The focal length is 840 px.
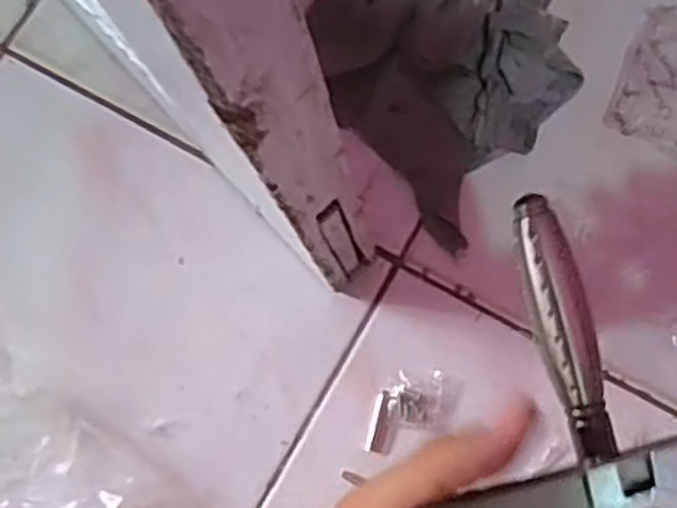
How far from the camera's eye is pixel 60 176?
568mm

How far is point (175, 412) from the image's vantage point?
1.721 feet

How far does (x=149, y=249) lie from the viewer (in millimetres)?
551

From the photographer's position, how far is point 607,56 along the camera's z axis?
0.549m

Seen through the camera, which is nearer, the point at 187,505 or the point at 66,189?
the point at 187,505

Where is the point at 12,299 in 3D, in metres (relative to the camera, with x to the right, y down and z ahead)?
(-0.200, 0.030, 0.555)

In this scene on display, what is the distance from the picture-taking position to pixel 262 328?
0.533 meters

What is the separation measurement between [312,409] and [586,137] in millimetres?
247

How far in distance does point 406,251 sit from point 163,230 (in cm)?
15.4

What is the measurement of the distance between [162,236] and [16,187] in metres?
0.100

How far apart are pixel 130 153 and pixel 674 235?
0.353 metres

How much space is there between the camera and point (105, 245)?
0.557 metres

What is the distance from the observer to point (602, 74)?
21.44 inches

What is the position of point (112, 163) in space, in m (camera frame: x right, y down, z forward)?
(-0.141, -0.056, 0.564)

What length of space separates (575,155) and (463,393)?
170 mm

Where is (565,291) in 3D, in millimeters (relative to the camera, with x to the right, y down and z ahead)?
(76, 13, 269)

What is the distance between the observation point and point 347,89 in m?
0.549

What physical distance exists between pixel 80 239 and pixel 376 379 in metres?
0.207

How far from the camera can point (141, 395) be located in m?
0.530
